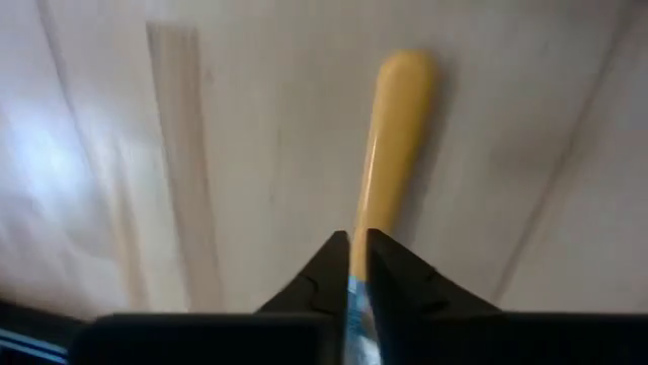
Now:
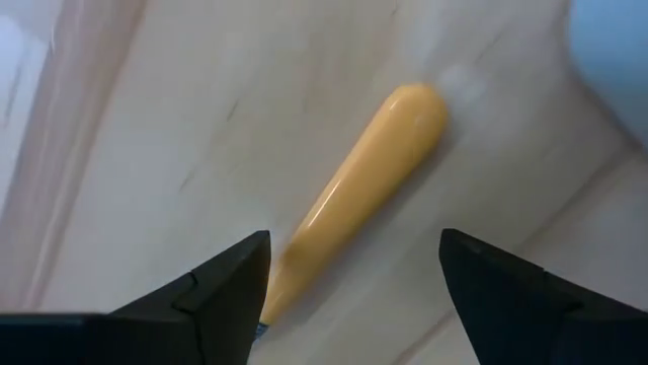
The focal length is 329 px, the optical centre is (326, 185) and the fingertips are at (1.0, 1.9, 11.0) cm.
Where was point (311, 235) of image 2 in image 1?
[372, 203]
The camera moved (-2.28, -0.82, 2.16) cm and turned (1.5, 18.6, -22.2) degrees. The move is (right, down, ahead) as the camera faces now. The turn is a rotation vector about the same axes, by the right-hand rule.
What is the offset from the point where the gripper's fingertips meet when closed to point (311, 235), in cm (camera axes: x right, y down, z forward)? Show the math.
Same point in image 1: (372, 203)
Lens distortion: small
Corrected for the turn = (372, 203) rotated by (-1.5, -18.6, 22.2) degrees = (255, 207)
Parallax in x = 255 - 311 = -56 px
Pixels from centre = 255 - 326 = -71 px
Depth = (focal length * move right - pixels from centre * move ahead) / parallax = (329 * (-2.28) - (-71) * 2.16) / (-56) = (-750.12 - (-153.36)) / (-56) = -596.76 / (-56) = 10.7 cm
Right of the camera = (x - centre x) * depth / focal length = (311 - 326) * 10.7 / 329 = -0.5 cm
Down from the camera = (y - centre y) * depth / focal length = (235 - 185) * 10.7 / 329 = 1.6 cm
From the fingertips = (right, down, depth) - fingertips = (-0.5, 1.6, 10.7) - (1.0, 1.9, 11.0) = (-1.5, -0.3, -0.3) cm
If I closed now, would that point be between the fingertips? yes
